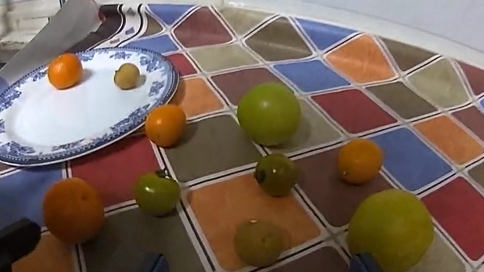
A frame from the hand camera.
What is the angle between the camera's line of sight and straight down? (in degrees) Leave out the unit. 51
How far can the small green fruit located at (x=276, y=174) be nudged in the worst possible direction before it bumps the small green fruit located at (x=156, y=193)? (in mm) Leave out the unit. 50
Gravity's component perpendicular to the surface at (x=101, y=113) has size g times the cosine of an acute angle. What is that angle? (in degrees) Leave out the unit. 4
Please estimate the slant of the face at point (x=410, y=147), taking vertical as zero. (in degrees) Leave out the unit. 90
